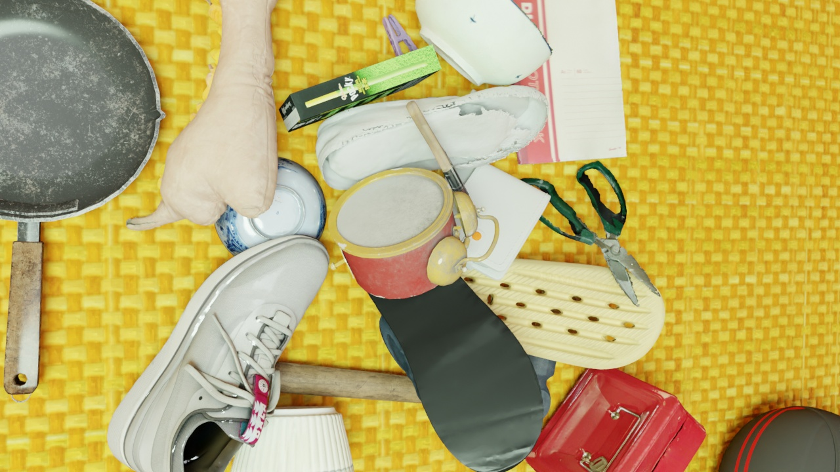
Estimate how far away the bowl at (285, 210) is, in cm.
58.8
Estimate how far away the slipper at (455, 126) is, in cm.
61.8
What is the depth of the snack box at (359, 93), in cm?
59.5
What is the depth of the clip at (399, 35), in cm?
64.6
